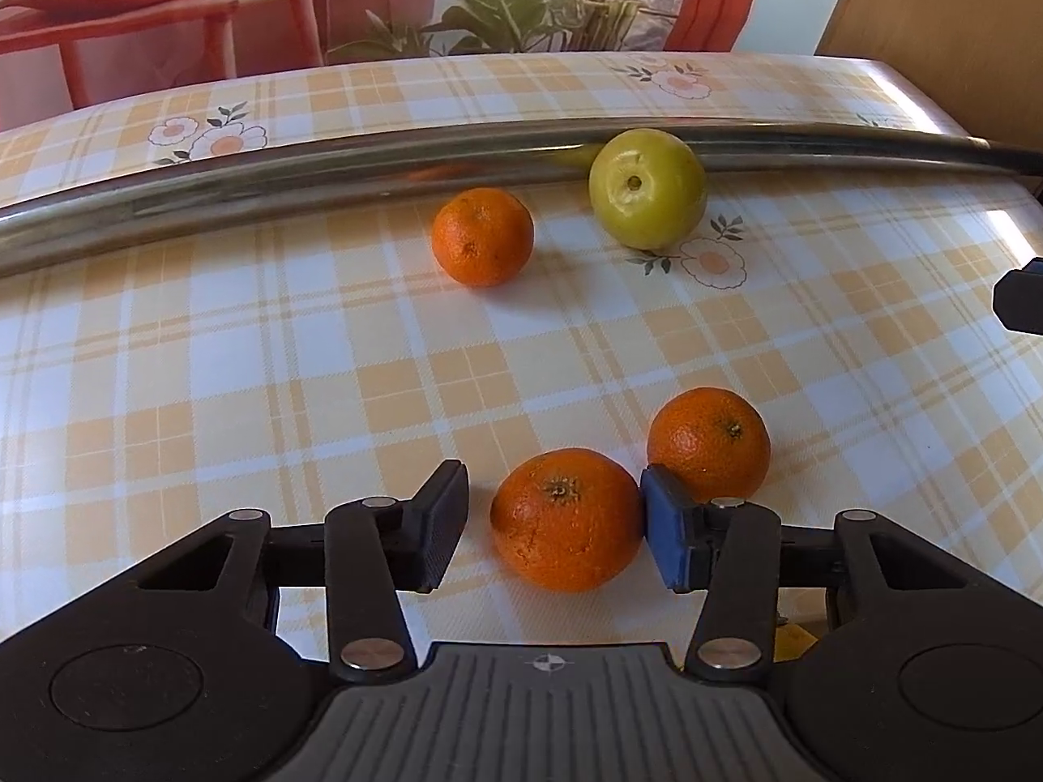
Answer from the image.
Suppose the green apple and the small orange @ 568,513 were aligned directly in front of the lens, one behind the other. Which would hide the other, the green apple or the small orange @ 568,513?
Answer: The small orange.
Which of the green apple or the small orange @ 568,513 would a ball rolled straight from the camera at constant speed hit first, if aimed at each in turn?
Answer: The small orange.
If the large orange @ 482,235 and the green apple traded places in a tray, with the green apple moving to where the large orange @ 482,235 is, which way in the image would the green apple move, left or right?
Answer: Left.
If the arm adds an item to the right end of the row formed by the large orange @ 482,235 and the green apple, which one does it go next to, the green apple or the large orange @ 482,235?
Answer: The green apple.
